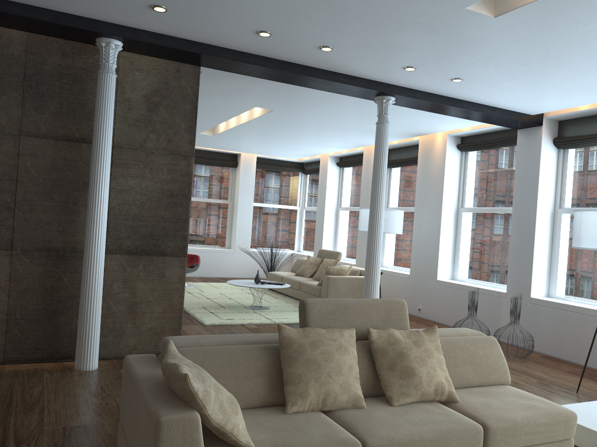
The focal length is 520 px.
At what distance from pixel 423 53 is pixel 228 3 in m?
1.81

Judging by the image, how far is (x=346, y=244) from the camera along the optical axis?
11544 millimetres

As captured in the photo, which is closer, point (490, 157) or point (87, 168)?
point (87, 168)

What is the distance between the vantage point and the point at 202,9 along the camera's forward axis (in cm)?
403

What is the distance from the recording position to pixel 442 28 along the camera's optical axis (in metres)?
4.05

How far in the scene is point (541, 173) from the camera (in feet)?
22.2

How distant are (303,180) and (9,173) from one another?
9.54 meters

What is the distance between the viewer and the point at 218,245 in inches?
501

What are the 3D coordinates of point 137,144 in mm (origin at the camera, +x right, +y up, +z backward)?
(-1528, 750, -4983)

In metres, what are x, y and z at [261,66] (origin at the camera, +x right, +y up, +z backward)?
(-0.36, 1.51, -5.06)

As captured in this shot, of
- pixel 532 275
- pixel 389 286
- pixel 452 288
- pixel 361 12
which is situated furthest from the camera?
pixel 389 286

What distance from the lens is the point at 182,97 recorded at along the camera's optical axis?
515cm

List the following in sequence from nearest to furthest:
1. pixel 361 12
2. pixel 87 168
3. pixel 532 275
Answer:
pixel 361 12 → pixel 87 168 → pixel 532 275

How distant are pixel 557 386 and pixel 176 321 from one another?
379 cm

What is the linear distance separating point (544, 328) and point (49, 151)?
19.4ft

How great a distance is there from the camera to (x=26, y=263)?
4602 millimetres

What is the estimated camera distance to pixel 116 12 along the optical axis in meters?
4.21

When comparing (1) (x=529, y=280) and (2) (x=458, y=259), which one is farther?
(2) (x=458, y=259)

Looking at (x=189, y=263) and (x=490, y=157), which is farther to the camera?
(x=189, y=263)

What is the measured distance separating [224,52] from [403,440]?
3.71 metres

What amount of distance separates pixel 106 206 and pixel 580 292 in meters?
5.60

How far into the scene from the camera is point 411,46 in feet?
14.7

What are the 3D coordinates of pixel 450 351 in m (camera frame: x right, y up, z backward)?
(1.03, -0.86, -3.54)
